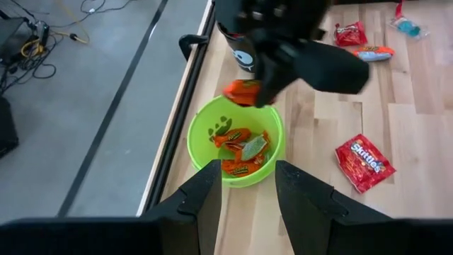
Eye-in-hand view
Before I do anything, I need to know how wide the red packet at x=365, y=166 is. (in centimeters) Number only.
7.2
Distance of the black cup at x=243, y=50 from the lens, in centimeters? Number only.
46.2
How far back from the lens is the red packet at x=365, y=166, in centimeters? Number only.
38.5
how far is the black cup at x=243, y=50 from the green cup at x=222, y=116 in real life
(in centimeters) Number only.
14.8
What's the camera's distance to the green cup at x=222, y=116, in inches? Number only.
16.5
